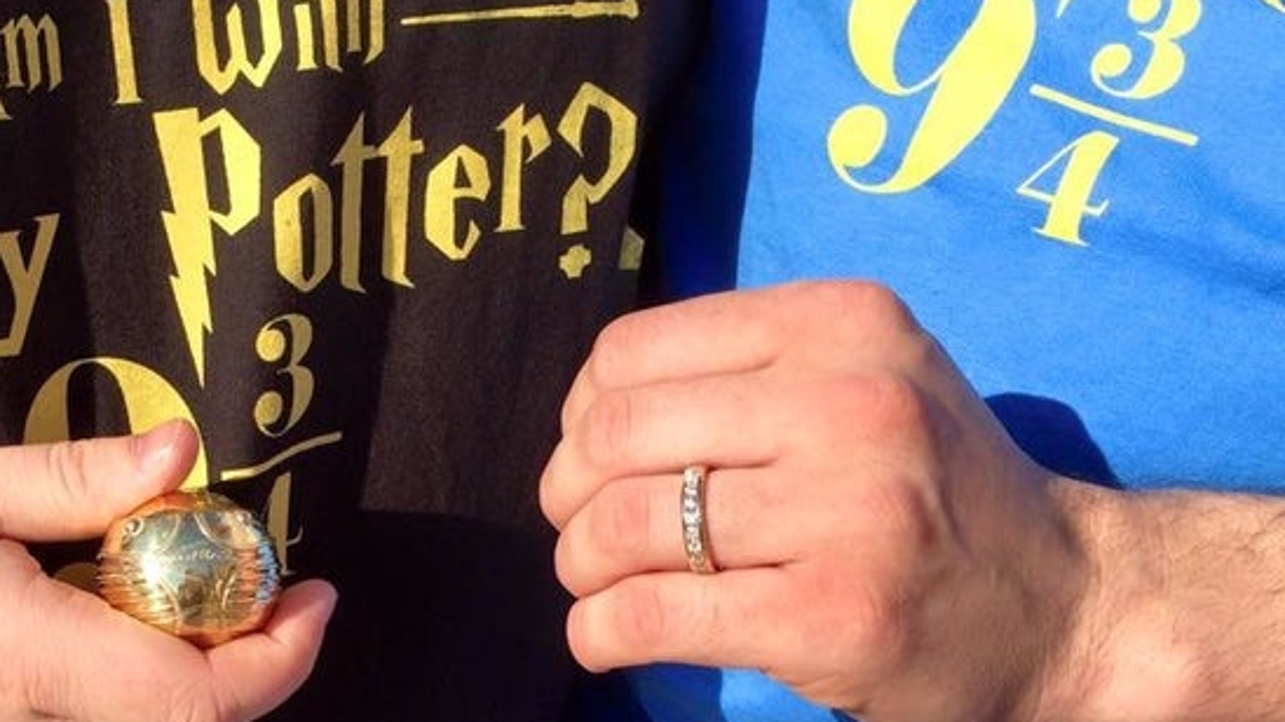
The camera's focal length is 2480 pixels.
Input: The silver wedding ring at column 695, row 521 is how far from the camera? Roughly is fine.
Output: 49cm
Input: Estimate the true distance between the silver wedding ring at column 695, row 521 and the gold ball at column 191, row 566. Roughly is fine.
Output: 10cm
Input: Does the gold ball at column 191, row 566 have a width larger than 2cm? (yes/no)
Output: yes
